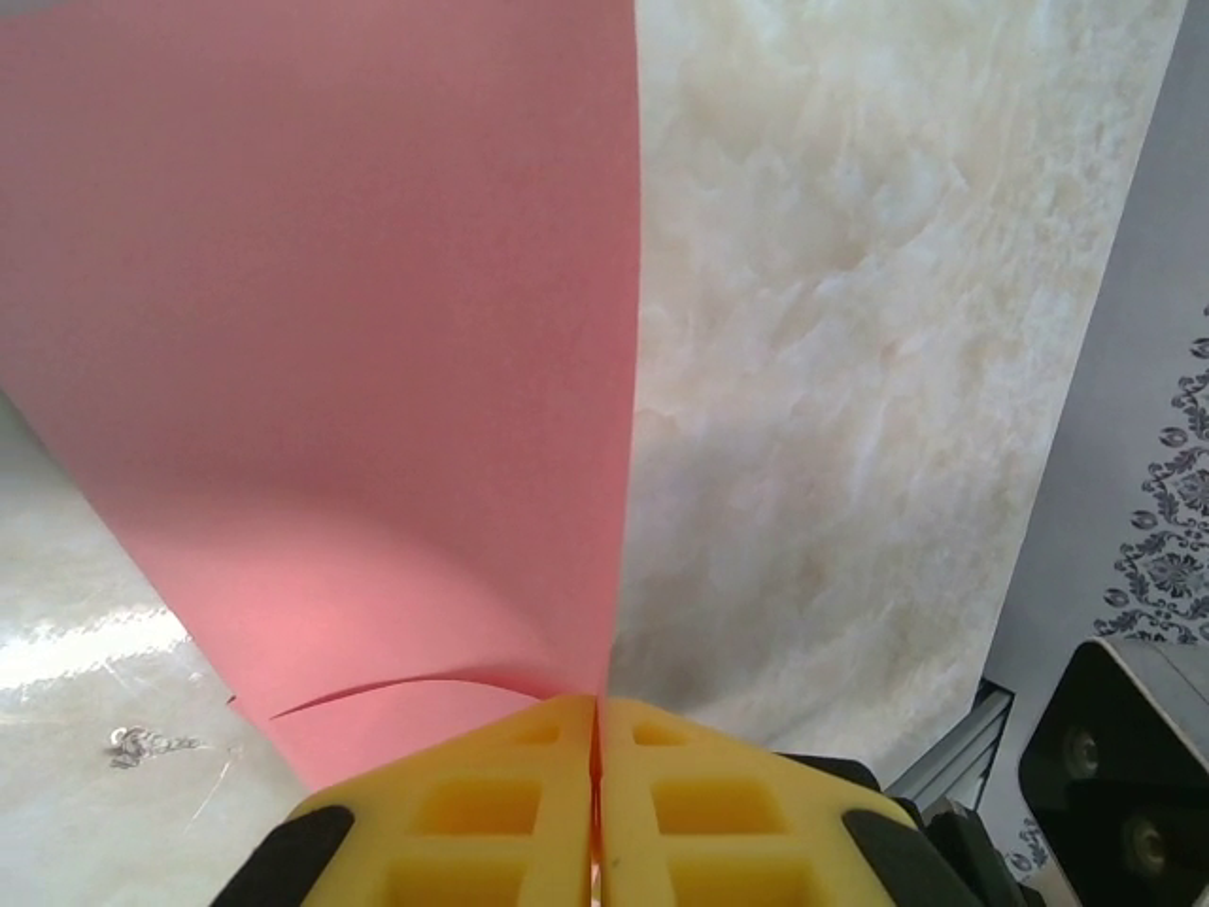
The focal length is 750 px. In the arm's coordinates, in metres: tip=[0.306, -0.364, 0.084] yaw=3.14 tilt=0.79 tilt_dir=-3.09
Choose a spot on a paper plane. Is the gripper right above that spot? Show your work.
Paper plane: at (378, 378)
Where the gripper would land: (353, 551)
Error right in the image ≈ 0.009 m
Error up in the image ≈ 0.030 m
Image right, in the arm's axes = (cos(yaw), sin(yaw)) = (cos(3.14), sin(3.14)) = (-1.000, 0.002)
Image up, in the arm's axes = (-sin(yaw), cos(yaw)) = (-0.002, -1.000)
Move = error right × image right + error up × image up = 0.009 × (-1.000, 0.002) + 0.030 × (-0.002, -1.000) = (-0.009, -0.030) m
New position = tip + move = (0.306, -0.364) + (-0.009, -0.030) = (0.297, -0.394) m
Distance to move = √((-0.009)² + (-0.030)²) = 0.031 m
Lined up (within 0.02 m)? 0.031 ≥ 0.02, so no
